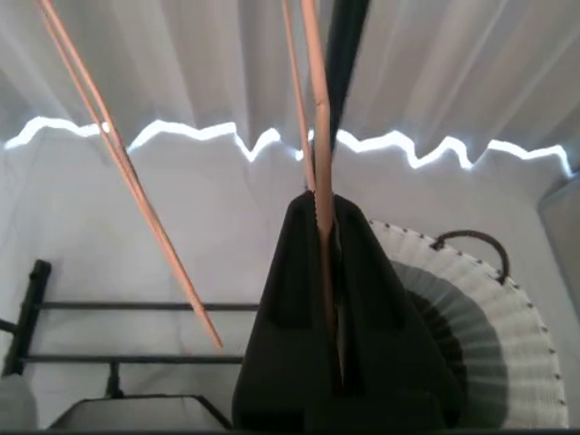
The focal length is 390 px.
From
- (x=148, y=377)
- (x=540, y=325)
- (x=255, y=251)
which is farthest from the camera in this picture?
(x=255, y=251)

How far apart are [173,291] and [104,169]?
49.4 cm

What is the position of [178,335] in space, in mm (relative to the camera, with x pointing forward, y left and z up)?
(1080, 312, -329)

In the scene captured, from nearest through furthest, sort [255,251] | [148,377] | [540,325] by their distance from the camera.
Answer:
[540,325] < [148,377] < [255,251]

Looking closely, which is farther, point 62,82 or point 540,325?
point 62,82

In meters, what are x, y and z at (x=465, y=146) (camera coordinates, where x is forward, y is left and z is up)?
(1.357, -0.615, 0.247)

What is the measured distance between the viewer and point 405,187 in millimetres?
1329

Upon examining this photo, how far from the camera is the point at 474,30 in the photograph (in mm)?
934

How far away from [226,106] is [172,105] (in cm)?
17.5

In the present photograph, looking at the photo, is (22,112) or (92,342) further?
(22,112)

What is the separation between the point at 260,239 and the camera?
1.217 metres

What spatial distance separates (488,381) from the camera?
836 mm

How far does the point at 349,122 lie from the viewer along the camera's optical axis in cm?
129.2

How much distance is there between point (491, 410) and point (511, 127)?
91.1 cm

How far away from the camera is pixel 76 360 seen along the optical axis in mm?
1026

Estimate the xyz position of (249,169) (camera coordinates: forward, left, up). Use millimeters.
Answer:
(1320, 138, 162)

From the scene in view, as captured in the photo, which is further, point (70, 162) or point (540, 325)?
point (70, 162)

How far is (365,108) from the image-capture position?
1.229 metres

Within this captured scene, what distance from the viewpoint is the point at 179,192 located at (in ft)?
4.171

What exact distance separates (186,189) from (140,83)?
0.349 m

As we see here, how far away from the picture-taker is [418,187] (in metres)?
1.333

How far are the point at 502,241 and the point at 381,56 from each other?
71.6 centimetres

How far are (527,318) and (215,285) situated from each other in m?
0.790
